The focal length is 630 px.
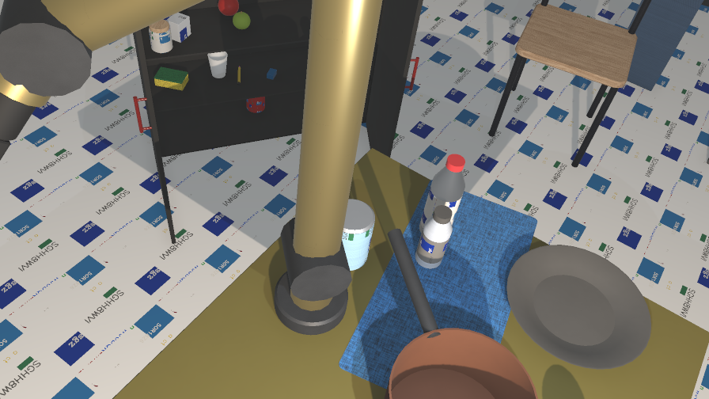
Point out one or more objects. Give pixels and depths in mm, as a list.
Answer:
- plate (578, 306): 1077 mm
- bottle (434, 237): 1038 mm

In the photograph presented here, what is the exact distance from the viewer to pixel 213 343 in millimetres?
961

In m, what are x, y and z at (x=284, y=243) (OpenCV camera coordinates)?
(-0.103, 0.065, 0.929)

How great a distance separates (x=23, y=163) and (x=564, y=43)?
85.33 inches

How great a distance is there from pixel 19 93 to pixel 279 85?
189.0 centimetres

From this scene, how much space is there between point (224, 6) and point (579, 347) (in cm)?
183.2

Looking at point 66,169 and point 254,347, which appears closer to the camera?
point 254,347

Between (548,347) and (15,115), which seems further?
(548,347)

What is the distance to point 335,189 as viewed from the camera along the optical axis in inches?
30.57

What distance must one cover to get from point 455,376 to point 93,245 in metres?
1.625

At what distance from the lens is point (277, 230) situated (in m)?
2.319

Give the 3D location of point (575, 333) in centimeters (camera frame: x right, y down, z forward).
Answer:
(36.5, 22.2, 104.0)

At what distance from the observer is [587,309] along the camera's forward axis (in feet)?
3.524

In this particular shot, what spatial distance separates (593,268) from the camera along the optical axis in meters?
1.123

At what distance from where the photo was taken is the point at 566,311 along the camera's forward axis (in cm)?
106.7

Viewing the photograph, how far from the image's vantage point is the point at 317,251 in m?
0.865

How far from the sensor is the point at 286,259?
917mm

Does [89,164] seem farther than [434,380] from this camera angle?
Yes
